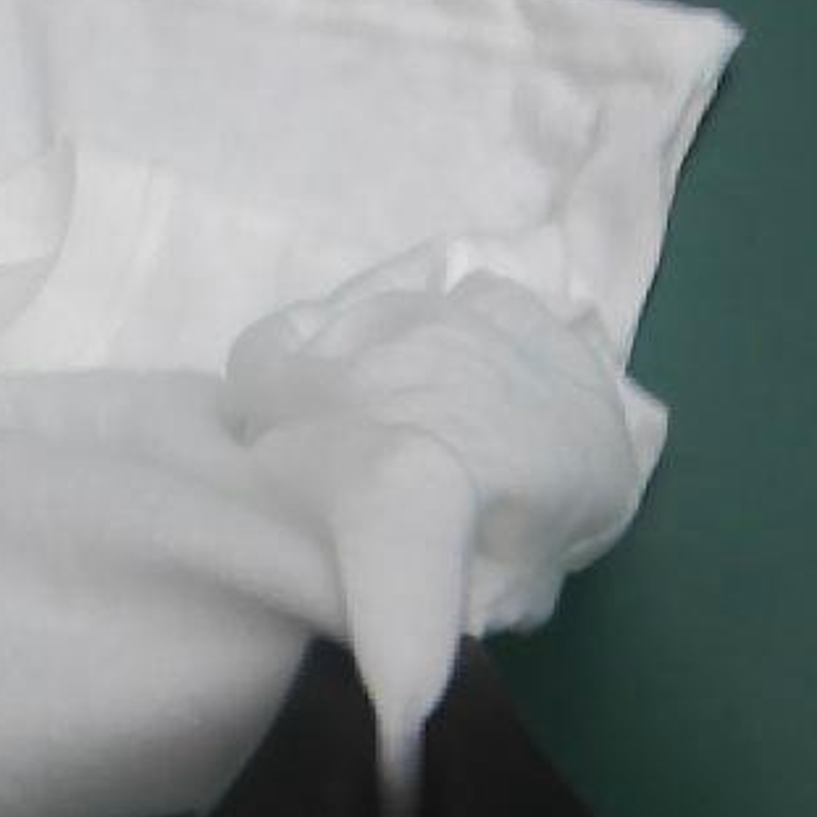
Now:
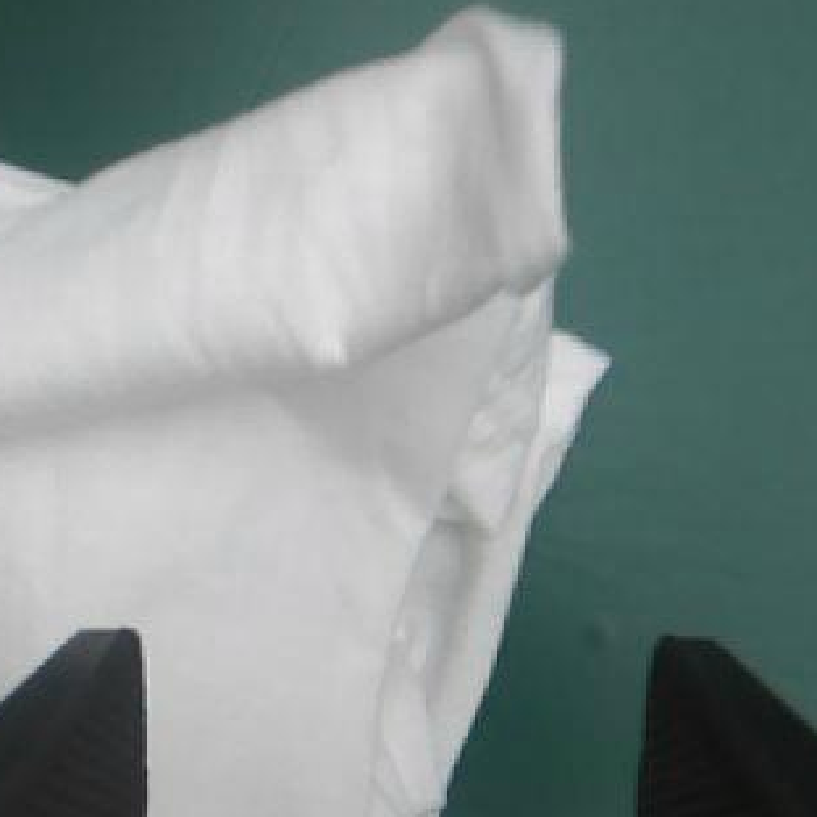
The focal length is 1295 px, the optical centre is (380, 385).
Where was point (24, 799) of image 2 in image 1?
on the gripper
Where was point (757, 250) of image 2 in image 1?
out of view
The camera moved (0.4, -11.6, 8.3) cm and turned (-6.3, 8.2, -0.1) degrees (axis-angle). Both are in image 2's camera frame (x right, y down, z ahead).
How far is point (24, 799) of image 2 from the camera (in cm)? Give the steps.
Same point in image 1: it moves with the camera, so can't triangulate
Depth ≈ 8.8 cm
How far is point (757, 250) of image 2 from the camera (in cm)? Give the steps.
Same point in image 1: out of view, so can't triangulate
Depth ≈ 23.6 cm
